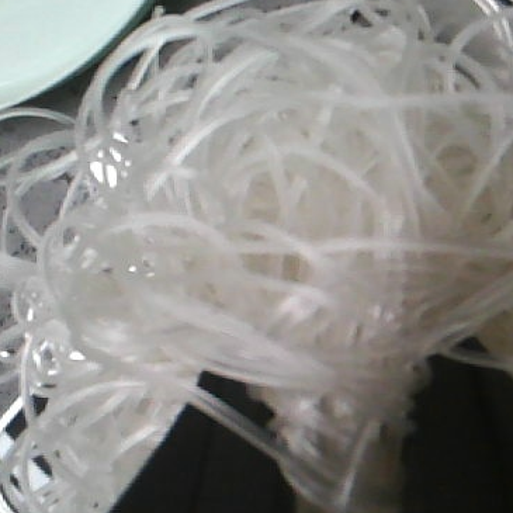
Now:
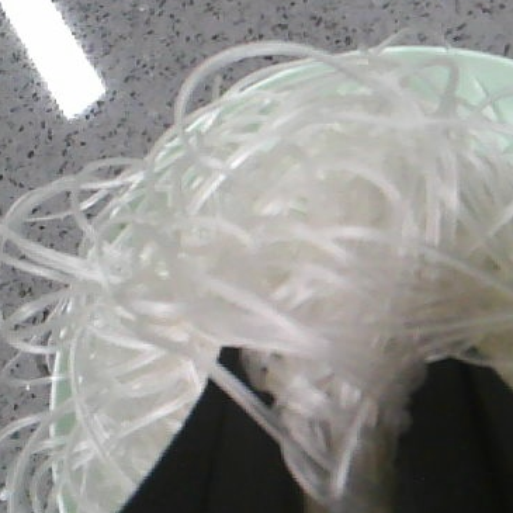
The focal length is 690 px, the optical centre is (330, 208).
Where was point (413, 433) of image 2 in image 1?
on the gripper
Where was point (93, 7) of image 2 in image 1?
out of view
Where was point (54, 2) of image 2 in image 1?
out of view
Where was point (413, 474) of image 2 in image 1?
on the gripper
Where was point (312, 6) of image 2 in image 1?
out of view
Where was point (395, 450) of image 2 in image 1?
on the gripper
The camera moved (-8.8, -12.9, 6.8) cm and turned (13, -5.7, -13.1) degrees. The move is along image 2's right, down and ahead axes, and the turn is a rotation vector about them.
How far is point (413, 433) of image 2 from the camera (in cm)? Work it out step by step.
Same point in image 1: it moves with the camera, so can't triangulate
Depth ≈ 9.0 cm
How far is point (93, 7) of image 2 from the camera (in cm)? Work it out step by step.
Same point in image 1: out of view, so can't triangulate
Depth ≈ 25.7 cm
